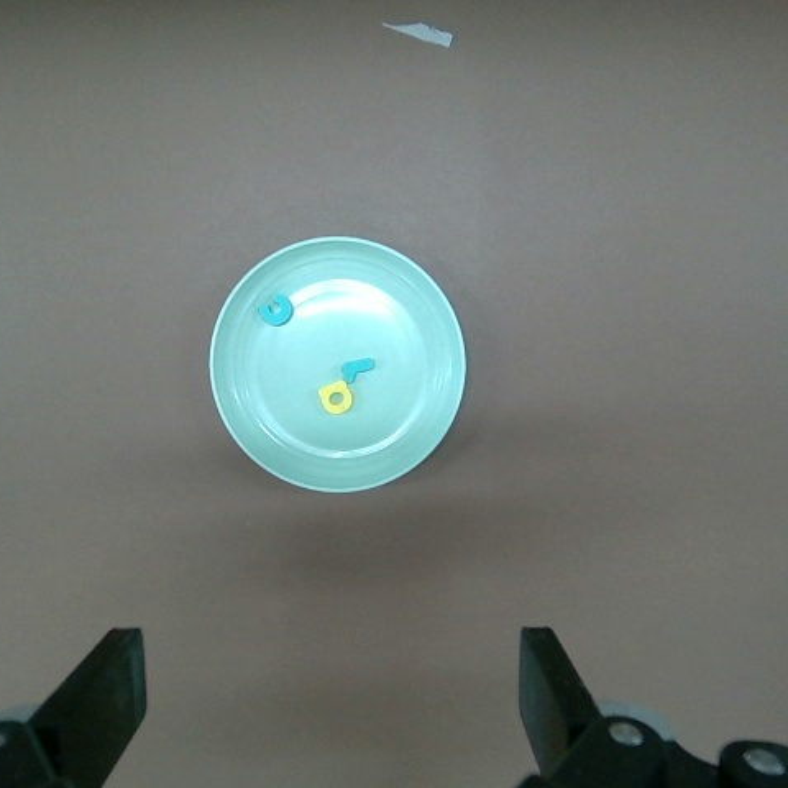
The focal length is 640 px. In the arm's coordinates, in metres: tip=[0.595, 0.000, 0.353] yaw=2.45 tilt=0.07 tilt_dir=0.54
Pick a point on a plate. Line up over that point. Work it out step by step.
Plate: pixel (339, 343)
Spot straight below the gripper: (371, 412)
Offset right in the image ≈ -0.024 m
Offset up in the image ≈ 0.056 m
Image right, in the arm's axes = (cos(yaw), sin(yaw)) = (cos(2.45), sin(2.45)) = (-0.770, 0.638)
Image up, in the arm's axes = (-sin(yaw), cos(yaw)) = (-0.638, -0.770)
Move = offset right · image right + offset up · image up = -0.024 · (-0.770, 0.638) + 0.056 · (-0.638, -0.770) = (-0.017, -0.058) m
New position = tip + move = (0.595, 0.000) + (-0.017, -0.058) = (0.578, -0.058) m
Length of the move = √((-0.017)² + (-0.058)²) = 0.060 m
Lined up before moving (within 0.02 m)? 0.060 ≥ 0.02, so no
